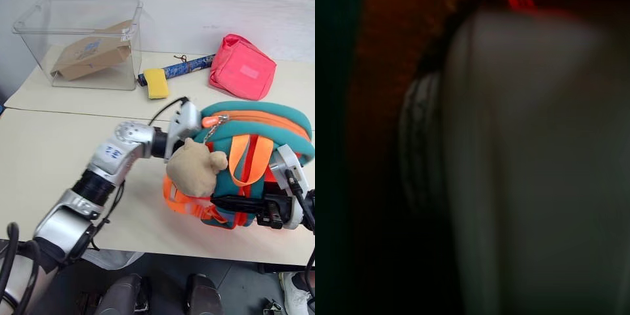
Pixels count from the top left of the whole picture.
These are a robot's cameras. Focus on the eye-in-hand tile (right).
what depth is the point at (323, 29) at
It's about 5.0 centimeters away.

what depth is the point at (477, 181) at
It's about 5.9 centimeters away.

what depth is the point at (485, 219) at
It's about 5.9 centimeters away.

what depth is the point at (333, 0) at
It's about 4.9 centimeters away.

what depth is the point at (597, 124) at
It's about 5.7 centimeters away.

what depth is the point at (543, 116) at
It's about 5.8 centimeters away.

